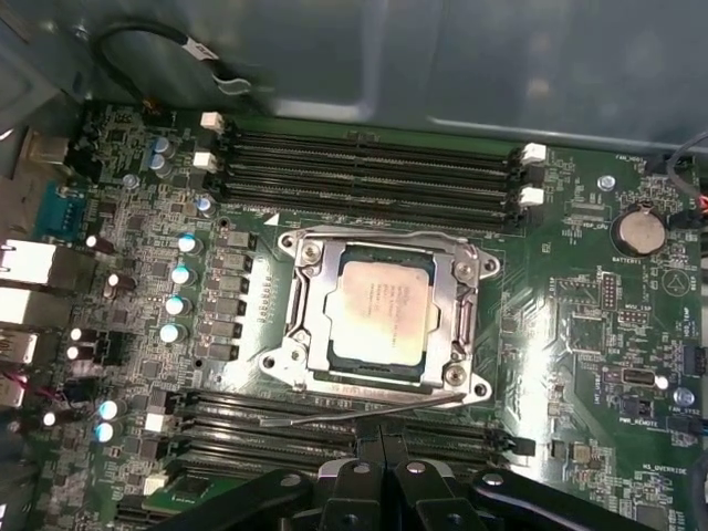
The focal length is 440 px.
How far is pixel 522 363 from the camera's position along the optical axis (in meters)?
0.194

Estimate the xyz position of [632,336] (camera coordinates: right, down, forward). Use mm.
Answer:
(125, 30, 194)

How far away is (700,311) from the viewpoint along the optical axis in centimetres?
19.6

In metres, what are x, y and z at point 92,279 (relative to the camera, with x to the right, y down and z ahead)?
(-0.122, 0.004, 0.206)

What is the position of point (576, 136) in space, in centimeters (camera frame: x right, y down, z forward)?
(10.6, -6.3, 20.5)

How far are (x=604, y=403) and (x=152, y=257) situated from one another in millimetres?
216

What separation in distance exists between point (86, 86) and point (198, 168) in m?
0.057

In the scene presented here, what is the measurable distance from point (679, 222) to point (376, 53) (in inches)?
6.18

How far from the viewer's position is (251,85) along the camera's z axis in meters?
0.201

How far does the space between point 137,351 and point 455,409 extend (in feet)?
0.476

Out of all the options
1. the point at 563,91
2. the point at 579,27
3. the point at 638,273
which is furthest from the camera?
the point at 638,273

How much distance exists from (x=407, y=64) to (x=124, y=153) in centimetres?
14.5

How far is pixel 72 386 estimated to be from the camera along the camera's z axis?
183 millimetres

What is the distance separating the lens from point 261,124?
21.6cm

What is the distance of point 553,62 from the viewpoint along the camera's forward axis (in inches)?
6.24

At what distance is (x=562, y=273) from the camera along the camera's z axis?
200mm

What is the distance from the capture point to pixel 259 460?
187 millimetres

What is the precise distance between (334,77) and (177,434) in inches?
6.57

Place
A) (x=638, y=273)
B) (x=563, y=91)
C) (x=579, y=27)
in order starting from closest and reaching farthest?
(x=579, y=27) < (x=563, y=91) < (x=638, y=273)

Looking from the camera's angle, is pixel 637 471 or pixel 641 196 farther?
pixel 641 196

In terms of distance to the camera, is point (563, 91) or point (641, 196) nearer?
point (563, 91)

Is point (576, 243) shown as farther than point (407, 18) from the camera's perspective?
Yes

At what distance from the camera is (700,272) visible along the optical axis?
0.199 metres
